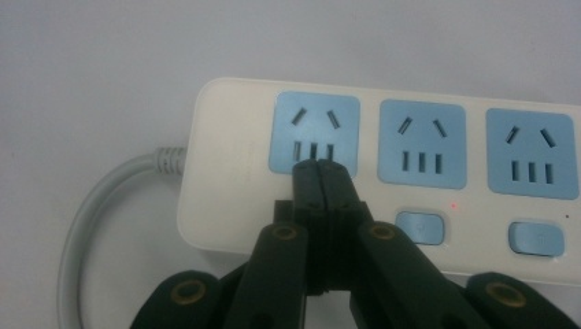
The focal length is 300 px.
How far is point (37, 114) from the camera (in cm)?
15.5
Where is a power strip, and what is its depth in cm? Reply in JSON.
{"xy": [462, 167], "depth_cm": 11.4}
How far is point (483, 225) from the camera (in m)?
0.110
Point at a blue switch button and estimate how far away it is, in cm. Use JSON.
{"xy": [535, 237], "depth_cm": 10.8}
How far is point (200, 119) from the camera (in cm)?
12.1
